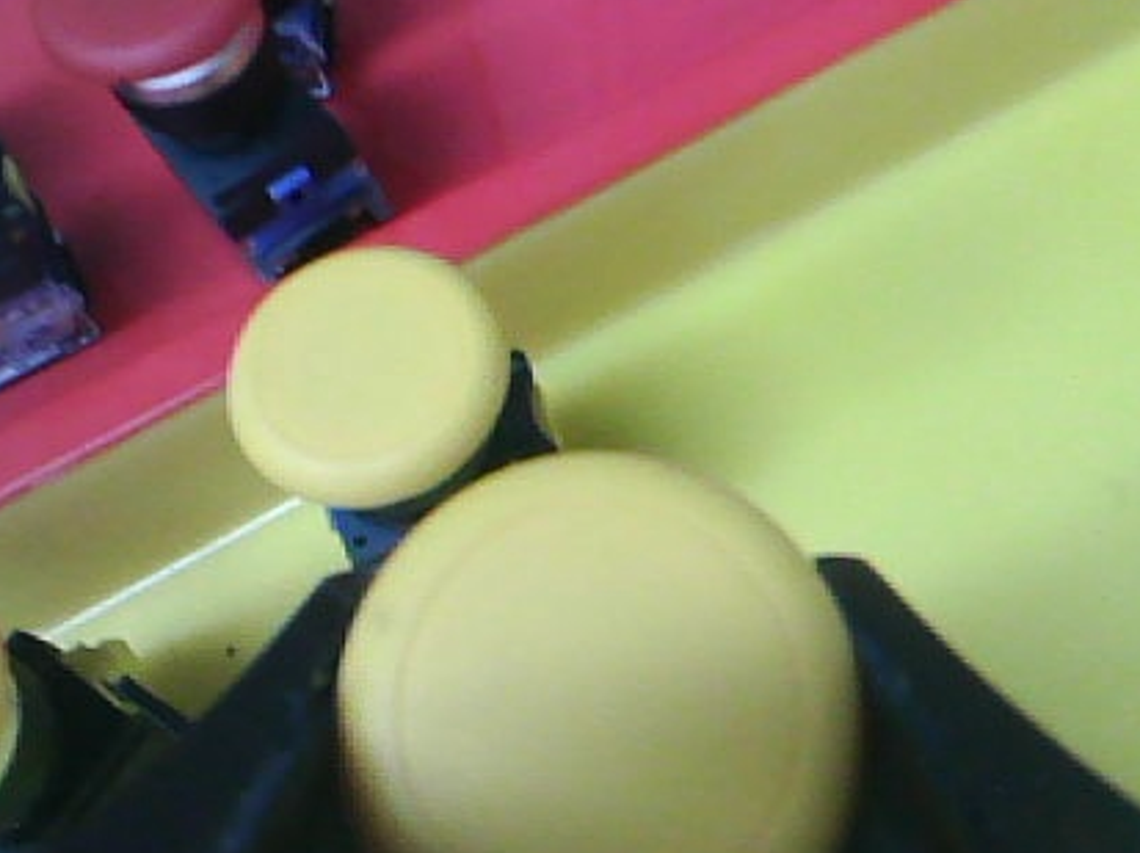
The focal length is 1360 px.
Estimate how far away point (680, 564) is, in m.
0.097
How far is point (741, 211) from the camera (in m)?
0.265
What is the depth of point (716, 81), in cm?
25.5
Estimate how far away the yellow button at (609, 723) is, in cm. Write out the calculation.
Actual size ≈ 3.4 cm
Edges: (343, 723), (857, 723)
Apparent size = 857 − 343 = 514 px
Distance = focal length × actual size / apparent size = 1360 × 3.4 / 514 = 9.0 cm
